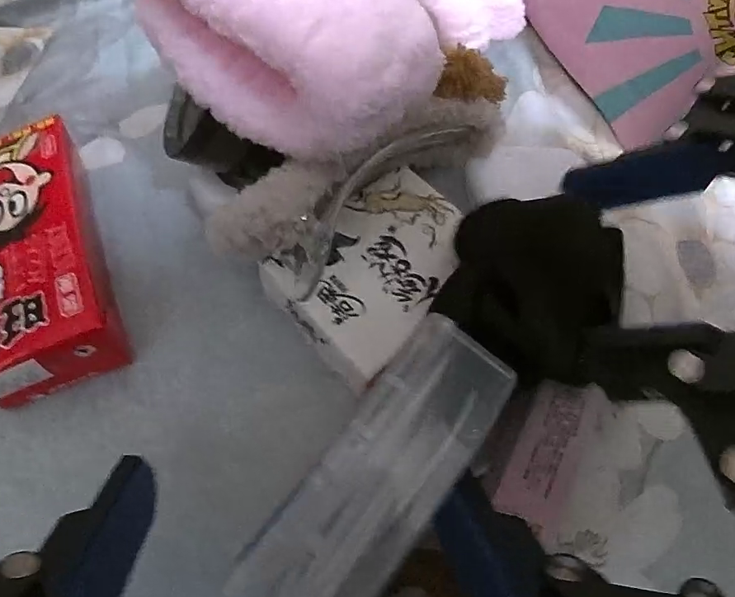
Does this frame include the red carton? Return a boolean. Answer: true
